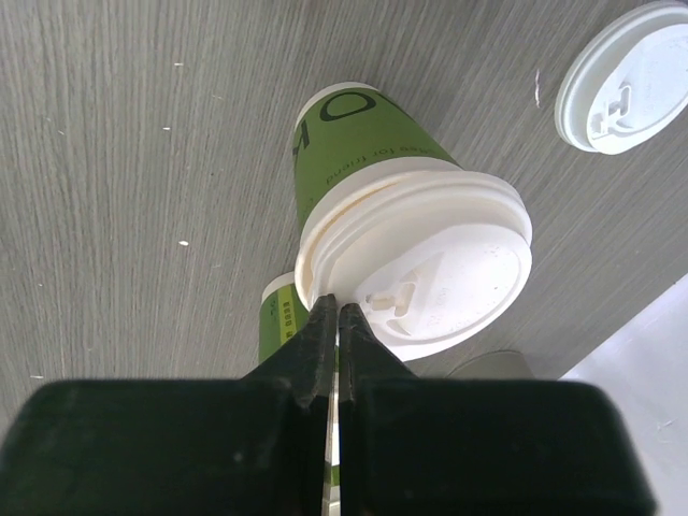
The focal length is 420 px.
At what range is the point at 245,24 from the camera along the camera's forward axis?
0.634ft

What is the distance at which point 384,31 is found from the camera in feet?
0.69

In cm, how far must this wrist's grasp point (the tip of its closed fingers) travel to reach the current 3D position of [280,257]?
16.0

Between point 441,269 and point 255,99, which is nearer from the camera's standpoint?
point 441,269

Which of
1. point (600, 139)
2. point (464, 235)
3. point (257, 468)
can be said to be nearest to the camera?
point (257, 468)

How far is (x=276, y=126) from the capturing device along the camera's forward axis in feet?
0.76

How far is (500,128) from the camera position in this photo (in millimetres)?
265

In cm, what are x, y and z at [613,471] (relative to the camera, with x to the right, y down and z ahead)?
(1.9, 1.5, 3.0)

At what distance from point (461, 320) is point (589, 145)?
0.592 ft

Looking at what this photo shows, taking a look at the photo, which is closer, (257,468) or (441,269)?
(257,468)

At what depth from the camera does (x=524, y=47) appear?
0.759 ft

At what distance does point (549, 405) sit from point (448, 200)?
0.10 metres

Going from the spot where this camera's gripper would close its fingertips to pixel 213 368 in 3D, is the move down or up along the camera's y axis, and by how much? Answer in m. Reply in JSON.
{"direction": "down", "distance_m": 0.082}

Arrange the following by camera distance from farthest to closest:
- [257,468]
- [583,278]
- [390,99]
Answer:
[583,278] > [390,99] > [257,468]

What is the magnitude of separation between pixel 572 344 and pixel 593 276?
137mm

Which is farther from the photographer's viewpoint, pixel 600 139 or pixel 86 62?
pixel 600 139

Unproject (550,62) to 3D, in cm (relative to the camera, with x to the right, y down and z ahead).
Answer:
(11.9, -11.3, 24.1)

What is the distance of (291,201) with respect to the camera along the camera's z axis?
270mm

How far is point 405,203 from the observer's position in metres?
0.13

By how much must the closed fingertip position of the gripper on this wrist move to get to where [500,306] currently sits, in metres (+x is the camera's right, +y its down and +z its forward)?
(0.064, 0.001, 0.016)

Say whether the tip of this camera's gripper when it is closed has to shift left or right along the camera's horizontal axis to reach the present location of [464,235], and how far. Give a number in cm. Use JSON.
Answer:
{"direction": "right", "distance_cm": 4.0}

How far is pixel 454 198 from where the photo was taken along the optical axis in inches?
5.17

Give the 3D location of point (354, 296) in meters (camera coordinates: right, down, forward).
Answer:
(0.003, 0.013, 0.138)

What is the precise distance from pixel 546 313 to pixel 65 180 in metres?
0.44

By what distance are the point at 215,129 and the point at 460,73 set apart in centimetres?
13.8

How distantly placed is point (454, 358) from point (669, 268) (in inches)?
9.55

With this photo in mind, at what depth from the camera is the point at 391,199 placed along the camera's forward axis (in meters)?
0.13
